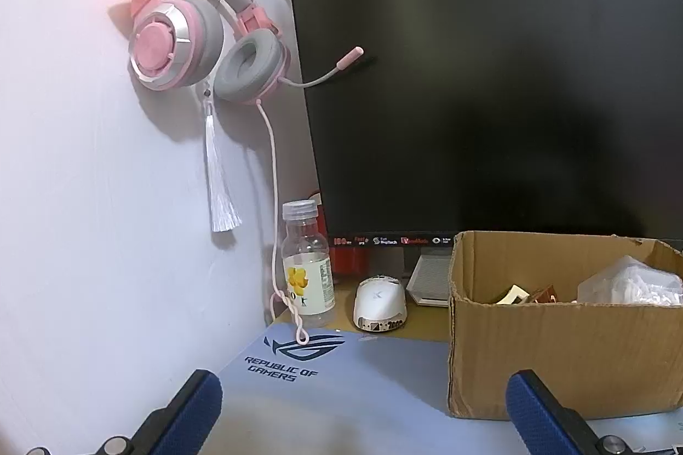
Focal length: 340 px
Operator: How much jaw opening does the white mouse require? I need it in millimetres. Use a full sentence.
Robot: From the image, the width of the white mouse is estimated at 60 millimeters.
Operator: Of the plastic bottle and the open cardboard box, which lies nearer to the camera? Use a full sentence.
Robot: Of the plastic bottle and the open cardboard box, the shallower in depth is the open cardboard box.
